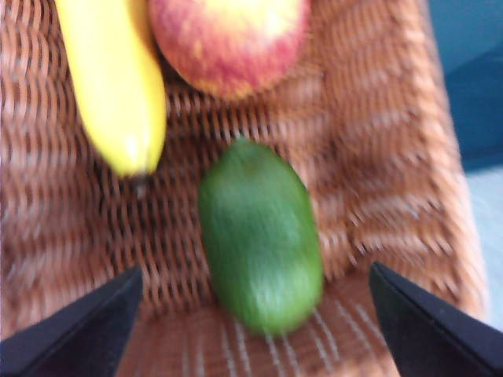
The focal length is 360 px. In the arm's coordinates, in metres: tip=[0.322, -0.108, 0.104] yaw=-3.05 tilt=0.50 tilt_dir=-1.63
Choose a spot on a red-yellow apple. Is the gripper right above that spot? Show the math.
Red-yellow apple: at (229, 40)
Where the gripper would land: (256, 269)
Gap right in the picture ≈ -0.011 m
Gap up in the picture ≈ 0.089 m
Picture right, in the arm's axes = (cos(yaw), sin(yaw)) = (cos(-3.05), sin(-3.05)) = (-0.996, -0.091)
Picture up, in the arm's axes = (-sin(yaw), cos(yaw)) = (0.091, -0.996)
Move = gap right × picture right + gap up × picture up = -0.011 × (-0.996, -0.091) + 0.089 × (0.091, -0.996) = (0.019, -0.088) m
Target = tip + move = (0.322, -0.108) + (0.019, -0.088) = (0.341, -0.196) m
Distance to move = √(0.019² + (-0.088)²) = 0.090 m
Lined up (within 0.02 m)? 0.090 ≥ 0.02, so no
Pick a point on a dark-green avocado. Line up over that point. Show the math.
Dark-green avocado: at (259, 236)
Where the gripper would land: (256, 269)
Gap right in the picture ≈ 0.001 m
Gap up in the picture ≈ 0.013 m
Picture right, in the arm's axes = (cos(yaw), sin(yaw)) = (cos(-3.05), sin(-3.05)) = (-0.996, -0.091)
Picture up, in the arm's axes = (-sin(yaw), cos(yaw)) = (0.091, -0.996)
Move = gap right × picture right + gap up × picture up = 0.001 × (-0.996, -0.091) + 0.013 × (0.091, -0.996) = (0.000, -0.013) m
Target = tip + move = (0.322, -0.108) + (0.000, -0.013) = (0.322, -0.121) m
Distance to move = √(0.000² + (-0.013)²) = 0.013 m
Lined up to begin with (within 0.02 m)? 0.013 < 0.02, so yes
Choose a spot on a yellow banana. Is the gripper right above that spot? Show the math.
Yellow banana: at (111, 78)
Where the gripper would land: (256, 269)
Gap right in the picture ≈ -0.061 m
Gap up in the picture ≈ 0.081 m
Picture right, in the arm's axes = (cos(yaw), sin(yaw)) = (cos(-3.05), sin(-3.05)) = (-0.996, -0.091)
Picture up, in the arm's axes = (-sin(yaw), cos(yaw)) = (0.091, -0.996)
Move = gap right × picture right + gap up × picture up = -0.061 × (-0.996, -0.091) + 0.081 × (0.091, -0.996) = (0.068, -0.075) m
Target = tip + move = (0.322, -0.108) + (0.068, -0.075) = (0.390, -0.183) m
Distance to move = √(0.068² + (-0.075)²) = 0.101 m
Lined up (within 0.02 m)? 0.101 ≥ 0.02, so no
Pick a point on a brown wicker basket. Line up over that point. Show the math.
Brown wicker basket: at (377, 157)
Where the gripper would land: (256, 269)
Gap right in the picture ≈ 0.062 m
Gap up in the picture ≈ 0.053 m
Picture right, in the arm's axes = (cos(yaw), sin(yaw)) = (cos(-3.05), sin(-3.05)) = (-0.996, -0.091)
Picture up, in the arm's axes = (-sin(yaw), cos(yaw)) = (0.091, -0.996)
Move = gap right × picture right + gap up × picture up = 0.062 × (-0.996, -0.091) + 0.053 × (0.091, -0.996) = (-0.057, -0.058) m
Target = tip + move = (0.322, -0.108) + (-0.057, -0.058) = (0.265, -0.166) m
Distance to move = √((-0.057)² + (-0.058)²) = 0.081 m
Lined up to begin with (within 0.02 m)? 0.081 ≥ 0.02, so no
